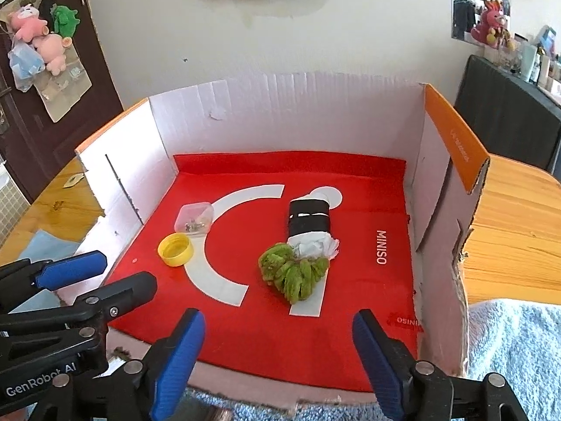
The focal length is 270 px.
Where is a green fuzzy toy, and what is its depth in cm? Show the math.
Position in the image: (294, 277)
Opposite edges: (266, 251), (315, 285)
Size in pixels = √((315 − 266)² + (285 − 251)²) = 60 px
True size ≈ 3.9 cm
Depth = focal length × true size / size in pixels = 270 × 3.9 / 60 = 17.6 cm
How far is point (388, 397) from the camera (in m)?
0.070
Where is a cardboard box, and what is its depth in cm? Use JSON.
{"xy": [374, 117], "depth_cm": 20.3}
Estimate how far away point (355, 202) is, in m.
0.234
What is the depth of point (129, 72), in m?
1.104
